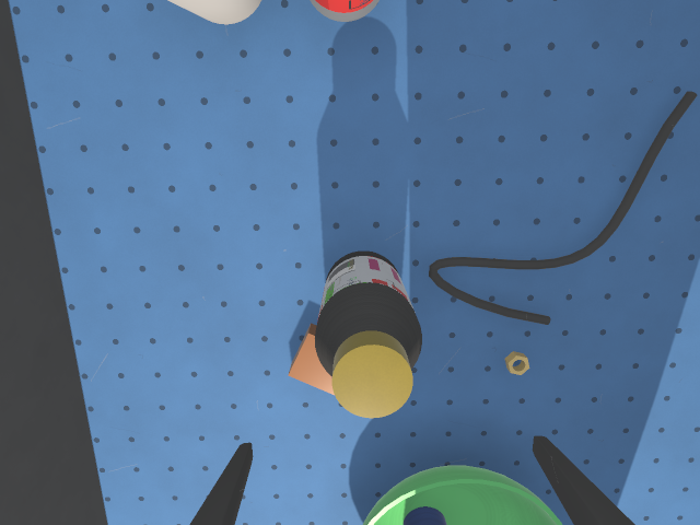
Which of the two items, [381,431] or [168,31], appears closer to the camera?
[168,31]

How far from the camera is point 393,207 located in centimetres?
25.9

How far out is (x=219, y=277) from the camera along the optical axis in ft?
0.886

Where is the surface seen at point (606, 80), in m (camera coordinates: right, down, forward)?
(0.147, -0.104, 0.242)

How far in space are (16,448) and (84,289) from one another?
21.47 inches

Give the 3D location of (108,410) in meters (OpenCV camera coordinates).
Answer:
(-0.167, 0.103, 0.293)

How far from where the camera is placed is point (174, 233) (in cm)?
26.4

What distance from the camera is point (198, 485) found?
0.307 meters

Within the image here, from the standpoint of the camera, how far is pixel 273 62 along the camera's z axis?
0.788 feet

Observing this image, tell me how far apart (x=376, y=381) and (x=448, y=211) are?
138 millimetres

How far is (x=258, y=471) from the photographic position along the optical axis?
30.4 centimetres

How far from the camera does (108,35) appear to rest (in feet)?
0.778

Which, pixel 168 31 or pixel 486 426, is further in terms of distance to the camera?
pixel 486 426

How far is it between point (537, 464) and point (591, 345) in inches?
3.77

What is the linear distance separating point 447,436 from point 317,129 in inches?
8.84

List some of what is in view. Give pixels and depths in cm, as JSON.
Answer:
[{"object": "nut", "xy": [520, 368], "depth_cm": 28.1}, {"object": "bottle", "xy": [368, 335], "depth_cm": 16.1}]

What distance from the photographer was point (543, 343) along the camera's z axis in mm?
281

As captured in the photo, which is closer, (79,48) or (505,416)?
(79,48)
